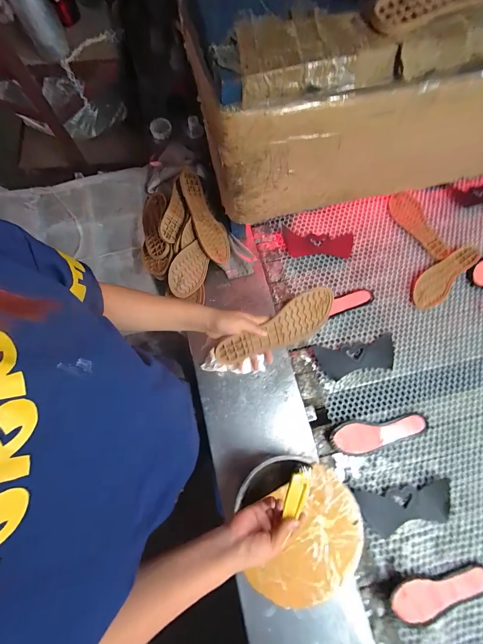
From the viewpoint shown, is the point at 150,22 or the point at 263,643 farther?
the point at 150,22

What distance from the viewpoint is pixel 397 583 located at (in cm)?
55.0

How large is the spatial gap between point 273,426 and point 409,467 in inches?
13.21

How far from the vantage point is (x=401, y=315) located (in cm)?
71.0

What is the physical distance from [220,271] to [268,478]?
1.696 ft

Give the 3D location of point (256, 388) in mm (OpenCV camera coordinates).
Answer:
(37, 164, 643)

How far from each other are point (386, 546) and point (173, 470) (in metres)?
0.549

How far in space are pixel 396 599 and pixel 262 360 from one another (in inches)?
21.37

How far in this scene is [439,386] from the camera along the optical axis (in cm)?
66.3

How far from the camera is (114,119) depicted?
1.046 metres

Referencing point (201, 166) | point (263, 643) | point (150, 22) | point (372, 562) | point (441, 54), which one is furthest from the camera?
point (150, 22)

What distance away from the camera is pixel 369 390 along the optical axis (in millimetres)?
663

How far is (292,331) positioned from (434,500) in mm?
522

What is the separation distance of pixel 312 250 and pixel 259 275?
181 millimetres

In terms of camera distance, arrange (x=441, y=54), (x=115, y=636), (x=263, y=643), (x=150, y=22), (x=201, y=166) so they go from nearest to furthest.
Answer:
(x=115, y=636) < (x=441, y=54) < (x=263, y=643) < (x=201, y=166) < (x=150, y=22)

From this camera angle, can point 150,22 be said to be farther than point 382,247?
Yes

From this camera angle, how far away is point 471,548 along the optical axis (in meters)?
0.567

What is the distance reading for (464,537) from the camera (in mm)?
573

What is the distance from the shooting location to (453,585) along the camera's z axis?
547 millimetres

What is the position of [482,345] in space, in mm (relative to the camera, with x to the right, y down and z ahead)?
(639, 62, 693)

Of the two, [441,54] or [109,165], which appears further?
[109,165]

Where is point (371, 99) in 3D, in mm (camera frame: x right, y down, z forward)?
(210, -358, 422)

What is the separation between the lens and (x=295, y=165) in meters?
0.513
